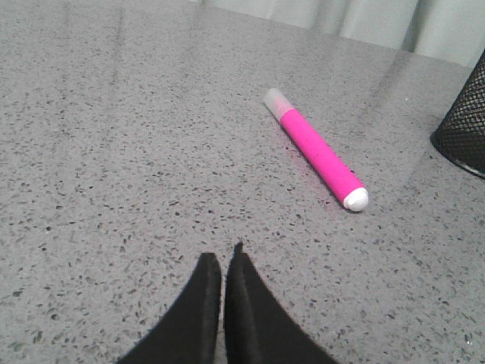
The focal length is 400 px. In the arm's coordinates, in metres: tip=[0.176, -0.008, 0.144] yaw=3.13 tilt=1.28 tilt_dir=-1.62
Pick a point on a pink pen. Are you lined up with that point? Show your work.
Pink pen: pixel (315, 149)
Spot straight below the gripper: (204, 357)
Offset right in the picture: about 0.067 m
Offset up in the picture: about 0.142 m
Picture right, in the arm's axes = (cos(yaw), sin(yaw)) = (cos(3.13), sin(3.13)) = (-1.000, 0.012)
Picture up, in the arm's axes = (-sin(yaw), cos(yaw)) = (-0.012, -1.000)
Move = offset right * picture right + offset up * picture up = 0.067 * (-1.000, 0.012) + 0.142 * (-0.012, -1.000) = (-0.069, -0.141) m
New position = tip + move = (0.176, -0.008) + (-0.069, -0.141) = (0.107, -0.149) m
Distance to move = sqrt((-0.069)^2 + (-0.141)^2) = 0.157 m
Lined up (within 0.02 m)? 0.157 >= 0.02, so no
